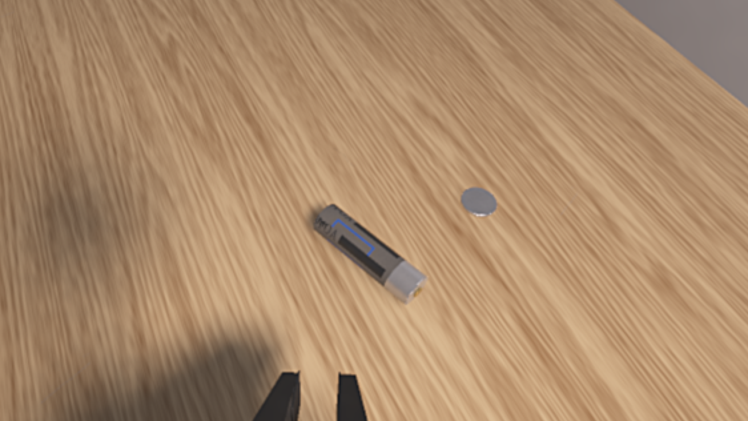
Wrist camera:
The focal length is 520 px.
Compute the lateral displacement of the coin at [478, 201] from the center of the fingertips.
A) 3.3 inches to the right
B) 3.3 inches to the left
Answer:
A
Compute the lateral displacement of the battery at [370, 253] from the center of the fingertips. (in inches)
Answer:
0.7 inches to the right
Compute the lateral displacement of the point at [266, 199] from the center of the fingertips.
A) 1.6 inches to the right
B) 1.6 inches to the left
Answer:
B
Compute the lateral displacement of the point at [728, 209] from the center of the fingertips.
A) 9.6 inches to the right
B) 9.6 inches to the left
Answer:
A
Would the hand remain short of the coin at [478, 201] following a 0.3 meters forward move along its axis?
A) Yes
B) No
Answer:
B
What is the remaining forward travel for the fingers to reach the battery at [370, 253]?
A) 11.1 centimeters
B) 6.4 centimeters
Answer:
A
